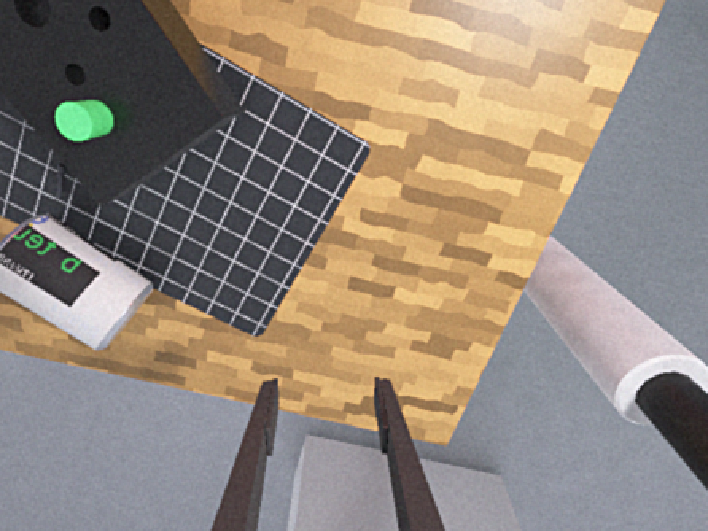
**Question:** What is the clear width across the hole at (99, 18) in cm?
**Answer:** about 1.4 cm

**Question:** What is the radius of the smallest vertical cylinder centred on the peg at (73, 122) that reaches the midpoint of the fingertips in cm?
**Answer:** about 18.3 cm

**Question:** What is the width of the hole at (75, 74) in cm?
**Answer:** about 1.3 cm

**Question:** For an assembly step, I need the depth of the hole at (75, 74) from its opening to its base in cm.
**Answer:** about 0.9 cm

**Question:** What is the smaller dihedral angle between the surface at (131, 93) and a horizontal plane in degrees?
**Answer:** about 0°

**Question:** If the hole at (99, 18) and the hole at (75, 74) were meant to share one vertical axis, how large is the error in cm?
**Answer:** about 4.0 cm

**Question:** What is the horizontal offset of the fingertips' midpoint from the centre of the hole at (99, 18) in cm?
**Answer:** about 20.2 cm

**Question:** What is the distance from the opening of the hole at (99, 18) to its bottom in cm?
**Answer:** about 2.3 cm

